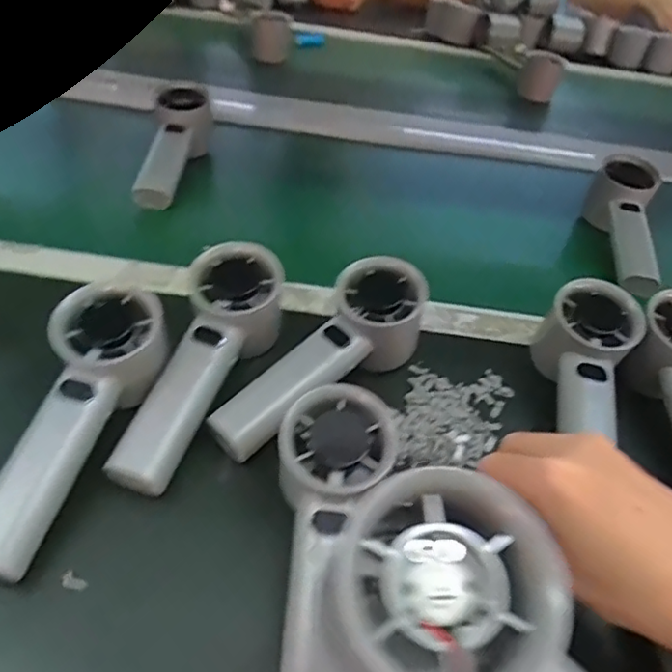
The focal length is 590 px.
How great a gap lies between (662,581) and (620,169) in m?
0.44

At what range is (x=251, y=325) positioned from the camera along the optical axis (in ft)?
1.21

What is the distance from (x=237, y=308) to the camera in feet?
1.19

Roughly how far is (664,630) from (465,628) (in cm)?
13.0

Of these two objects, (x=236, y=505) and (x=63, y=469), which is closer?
(x=63, y=469)

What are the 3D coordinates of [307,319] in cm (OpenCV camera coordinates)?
(-2.1, -1.2, 43.7)

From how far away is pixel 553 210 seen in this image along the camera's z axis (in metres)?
0.62

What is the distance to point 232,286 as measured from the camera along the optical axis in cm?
40.8

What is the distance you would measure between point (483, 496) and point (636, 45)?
1123 millimetres

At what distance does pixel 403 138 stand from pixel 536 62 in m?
0.22

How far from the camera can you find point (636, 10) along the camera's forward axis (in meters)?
1.34

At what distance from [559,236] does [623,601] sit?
427 millimetres

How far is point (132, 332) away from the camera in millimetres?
337

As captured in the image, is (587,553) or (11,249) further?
(11,249)

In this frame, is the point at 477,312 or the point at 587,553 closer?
the point at 587,553

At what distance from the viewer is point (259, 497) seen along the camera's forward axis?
336 mm

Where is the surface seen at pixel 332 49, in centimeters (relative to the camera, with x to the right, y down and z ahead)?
(-0.6, -47.7, 98.7)

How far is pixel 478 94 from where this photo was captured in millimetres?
940

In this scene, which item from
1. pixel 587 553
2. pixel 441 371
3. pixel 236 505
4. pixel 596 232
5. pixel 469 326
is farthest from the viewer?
pixel 596 232

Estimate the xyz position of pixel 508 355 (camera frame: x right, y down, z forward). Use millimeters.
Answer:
(124, 14, 428)

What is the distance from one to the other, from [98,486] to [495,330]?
0.29 m

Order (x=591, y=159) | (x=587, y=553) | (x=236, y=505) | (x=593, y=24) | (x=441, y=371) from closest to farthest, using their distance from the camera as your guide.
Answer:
(x=587, y=553)
(x=236, y=505)
(x=441, y=371)
(x=591, y=159)
(x=593, y=24)
